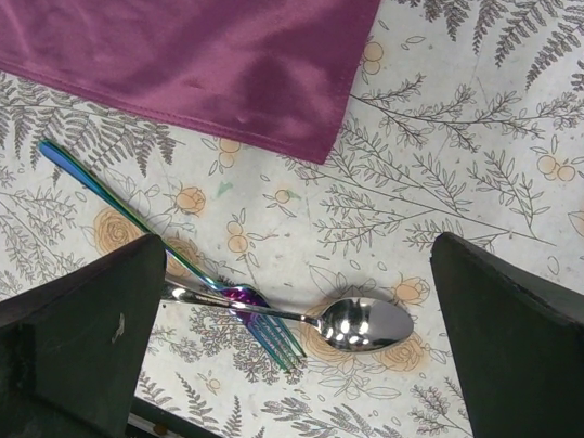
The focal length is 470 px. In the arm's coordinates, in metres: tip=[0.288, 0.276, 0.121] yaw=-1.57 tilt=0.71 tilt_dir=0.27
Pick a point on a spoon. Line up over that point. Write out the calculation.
Spoon: at (364, 324)
Where the gripper would land: (348, 178)
Offset right in the picture ≈ 0.011 m
Offset up in the picture ≈ -0.083 m
Picture right, in the arm's axes = (cos(yaw), sin(yaw)) = (cos(-1.57), sin(-1.57)) = (0.001, -1.000)
Picture up, in the arm's axes = (-sin(yaw), cos(yaw)) = (1.000, 0.001)
Move = offset right × picture right + offset up × picture up = 0.011 × (0.001, -1.000) + (-0.083) × (1.000, 0.001) = (-0.083, -0.011) m
Goal = tip + move = (0.288, 0.276) + (-0.083, -0.011) = (0.205, 0.265) m
Distance to move = √((-0.083)² + (-0.011)²) = 0.084 m
Lined up to begin with (within 0.02 m)? 0.084 ≥ 0.02, so no
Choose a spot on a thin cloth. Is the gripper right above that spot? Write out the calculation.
Thin cloth: at (192, 21)
Where the gripper would land: (348, 178)
Offset right in the picture ≈ -0.087 m
Offset up in the picture ≈ 0.087 m
Picture right, in the arm's axes = (cos(yaw), sin(yaw)) = (cos(-1.57), sin(-1.57)) = (0.001, -1.000)
Picture up, in the arm's axes = (-sin(yaw), cos(yaw)) = (1.000, 0.001)
Move = offset right × picture right + offset up × picture up = -0.087 × (0.001, -1.000) + 0.087 × (1.000, 0.001) = (0.087, 0.087) m
Goal = tip + move = (0.288, 0.276) + (0.087, 0.087) = (0.375, 0.363) m
Distance to move = √(0.087² + 0.087²) = 0.123 m
Lined up (within 0.02 m)? 0.123 ≥ 0.02, so no
